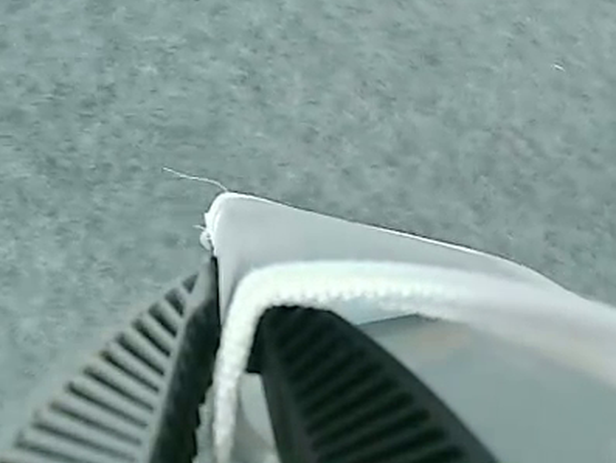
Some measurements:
**Depth to point (397, 103), please. Answer in inches.**
12.9 inches

**Depth to point (610, 17), please. Answer in inches.**
14.3 inches

**Depth to point (148, 0), please. Answer in inches.**
12.7 inches

**Depth to point (360, 134), please. Answer in inches.**
12.6 inches

**Depth to point (366, 106), please. Answer in inches.**
12.8 inches

**Depth to point (134, 156), please. Answer in inches.**
11.8 inches

